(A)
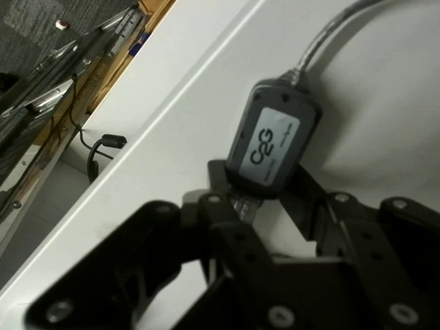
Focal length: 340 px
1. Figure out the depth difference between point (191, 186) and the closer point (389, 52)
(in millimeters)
35
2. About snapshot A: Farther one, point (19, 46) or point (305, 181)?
point (19, 46)
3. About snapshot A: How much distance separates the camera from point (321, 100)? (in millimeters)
159
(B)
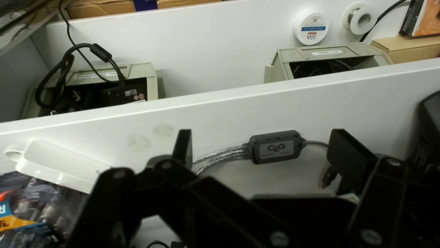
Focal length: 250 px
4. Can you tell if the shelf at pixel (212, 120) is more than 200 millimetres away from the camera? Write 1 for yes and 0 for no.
1
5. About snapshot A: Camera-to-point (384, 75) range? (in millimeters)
153
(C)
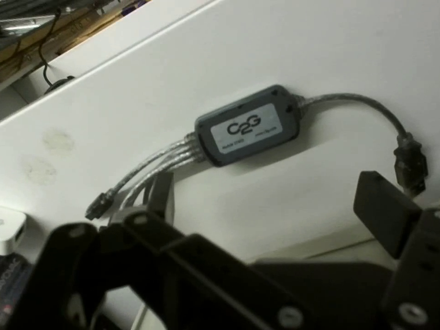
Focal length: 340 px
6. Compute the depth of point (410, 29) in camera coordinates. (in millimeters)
169
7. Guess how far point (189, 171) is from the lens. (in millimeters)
221
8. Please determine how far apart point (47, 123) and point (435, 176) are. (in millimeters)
242
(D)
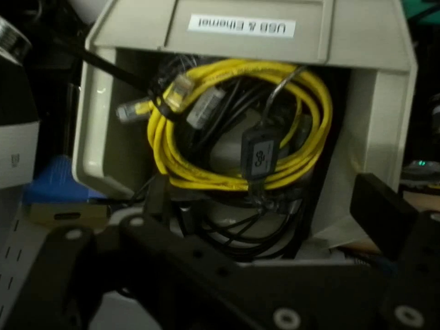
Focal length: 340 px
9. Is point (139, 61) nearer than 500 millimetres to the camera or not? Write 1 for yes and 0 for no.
1
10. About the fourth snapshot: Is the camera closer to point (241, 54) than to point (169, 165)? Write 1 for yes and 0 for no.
1
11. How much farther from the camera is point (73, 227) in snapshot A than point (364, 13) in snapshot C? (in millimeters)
30
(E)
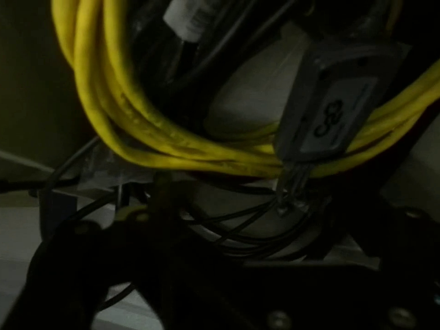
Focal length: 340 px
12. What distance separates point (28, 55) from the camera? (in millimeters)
124
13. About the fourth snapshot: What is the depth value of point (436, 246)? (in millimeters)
95
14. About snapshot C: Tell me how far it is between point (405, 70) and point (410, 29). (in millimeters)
21
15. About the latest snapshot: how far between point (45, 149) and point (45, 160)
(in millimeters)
5
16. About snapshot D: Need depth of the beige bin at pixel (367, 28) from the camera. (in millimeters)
202
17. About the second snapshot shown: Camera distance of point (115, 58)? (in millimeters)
540
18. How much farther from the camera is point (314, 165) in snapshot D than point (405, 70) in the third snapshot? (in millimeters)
111
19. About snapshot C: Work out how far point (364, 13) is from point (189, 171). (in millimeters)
132
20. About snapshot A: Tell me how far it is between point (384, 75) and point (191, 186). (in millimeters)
106
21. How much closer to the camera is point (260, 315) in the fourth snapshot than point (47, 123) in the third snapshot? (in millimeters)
134
